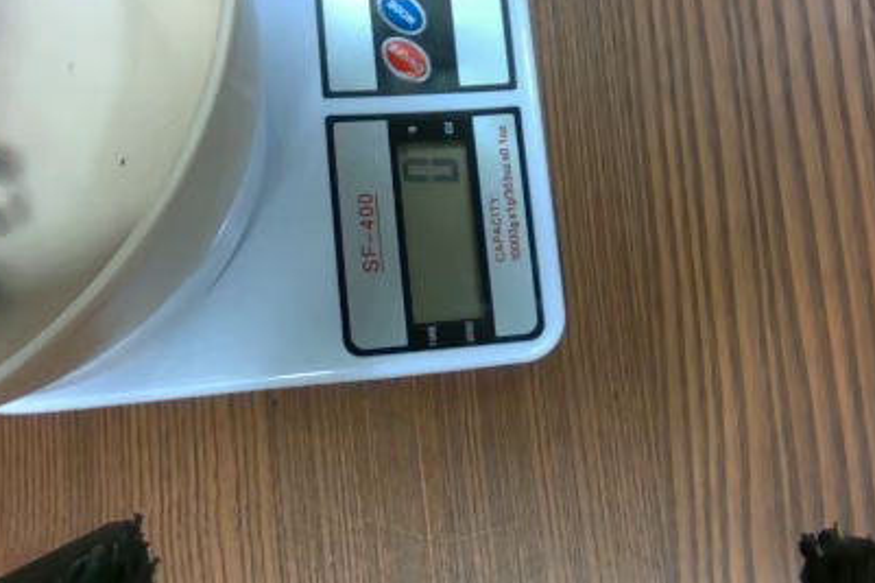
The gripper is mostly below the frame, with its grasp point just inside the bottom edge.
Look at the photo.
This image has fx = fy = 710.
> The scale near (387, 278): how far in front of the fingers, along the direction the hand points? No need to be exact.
11 centimeters along the approach axis.
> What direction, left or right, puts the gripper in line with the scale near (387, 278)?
Pretty sure it's left.
